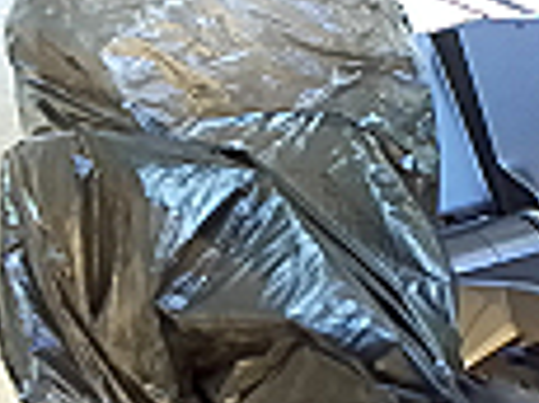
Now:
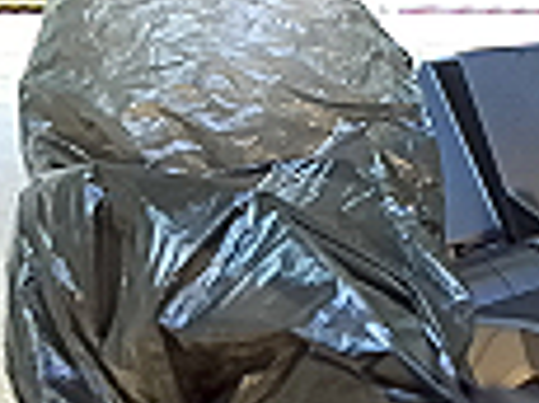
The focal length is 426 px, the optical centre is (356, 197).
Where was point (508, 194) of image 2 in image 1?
[500, 165]
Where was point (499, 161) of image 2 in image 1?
[494, 137]
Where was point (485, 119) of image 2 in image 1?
[480, 89]
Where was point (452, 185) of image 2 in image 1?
[447, 155]
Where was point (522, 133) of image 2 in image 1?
[517, 106]
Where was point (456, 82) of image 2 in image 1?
[454, 52]
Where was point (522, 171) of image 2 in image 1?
[516, 145]
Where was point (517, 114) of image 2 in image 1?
[514, 87]
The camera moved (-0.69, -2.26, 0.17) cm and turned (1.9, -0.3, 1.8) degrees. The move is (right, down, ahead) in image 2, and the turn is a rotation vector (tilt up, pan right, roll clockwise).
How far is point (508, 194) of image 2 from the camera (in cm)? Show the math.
Match in image 1: (500, 165)
Lens distortion: small
With the camera's turn undone = (500, 165) rotated by (-1.9, 0.3, -1.8) degrees = (501, 175)
Shift in y = 175 − 194 = -19 px
Pixels from centre = 175 − 197 = -22 px
Depth = (focal length × move down − pixels from centre × move ahead) / shift = (426 × (-2.26) − (-22) × 0.17) / (-19) = (-962.76 − (-3.74)) / (-19) = -959.02 / (-19) = 50.5 cm
